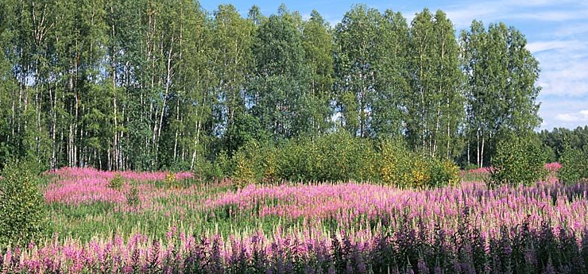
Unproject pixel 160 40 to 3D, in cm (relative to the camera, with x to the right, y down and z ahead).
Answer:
(-846, -608, 3916)

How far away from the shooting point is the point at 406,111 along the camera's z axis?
44.9 metres

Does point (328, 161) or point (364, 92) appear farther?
point (364, 92)

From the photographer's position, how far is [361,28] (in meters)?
45.0

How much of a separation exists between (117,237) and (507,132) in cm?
4232

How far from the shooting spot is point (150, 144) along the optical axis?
3917 centimetres

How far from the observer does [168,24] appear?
1531 inches

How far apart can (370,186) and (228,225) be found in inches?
161

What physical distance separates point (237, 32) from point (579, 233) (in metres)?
37.9

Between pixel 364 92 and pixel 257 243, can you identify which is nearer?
pixel 257 243

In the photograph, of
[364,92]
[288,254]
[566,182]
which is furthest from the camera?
[364,92]

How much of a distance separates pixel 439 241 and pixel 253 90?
3460cm

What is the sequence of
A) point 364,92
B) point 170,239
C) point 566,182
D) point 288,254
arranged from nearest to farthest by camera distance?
point 288,254 < point 170,239 < point 566,182 < point 364,92

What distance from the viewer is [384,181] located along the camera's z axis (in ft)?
60.2

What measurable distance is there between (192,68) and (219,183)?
56.6ft

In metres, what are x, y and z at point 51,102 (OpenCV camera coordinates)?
(-14.53, -2.11, 37.36)

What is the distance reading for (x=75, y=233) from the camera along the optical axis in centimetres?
1177

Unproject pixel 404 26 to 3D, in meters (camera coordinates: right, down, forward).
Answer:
(8.74, -8.77, 48.85)

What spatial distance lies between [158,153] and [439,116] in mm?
19740

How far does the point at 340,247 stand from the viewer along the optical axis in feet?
21.0

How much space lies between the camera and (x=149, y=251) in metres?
6.47

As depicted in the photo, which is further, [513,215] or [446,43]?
[446,43]

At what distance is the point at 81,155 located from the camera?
1583 inches
